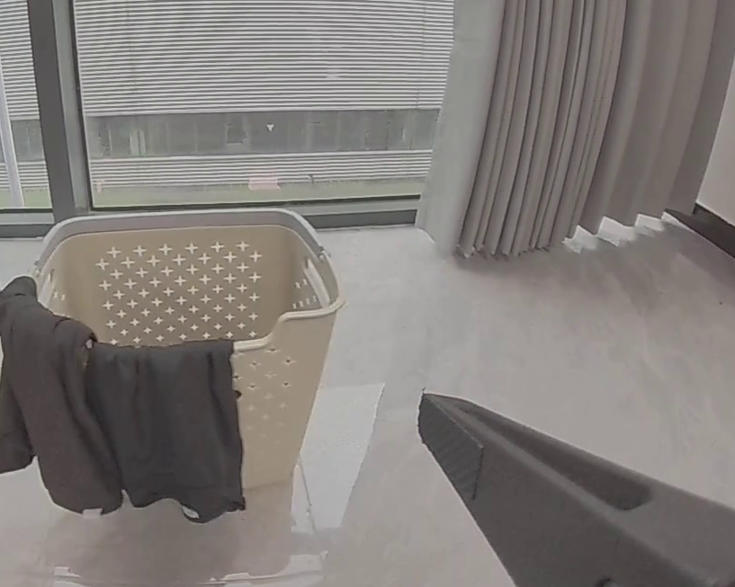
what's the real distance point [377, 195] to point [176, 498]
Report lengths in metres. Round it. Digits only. 1.1
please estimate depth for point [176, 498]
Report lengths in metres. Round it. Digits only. 0.5
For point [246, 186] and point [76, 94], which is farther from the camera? point [246, 186]
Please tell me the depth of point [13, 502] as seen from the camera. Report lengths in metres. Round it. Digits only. 0.6
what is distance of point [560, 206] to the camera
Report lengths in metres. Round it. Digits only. 1.4
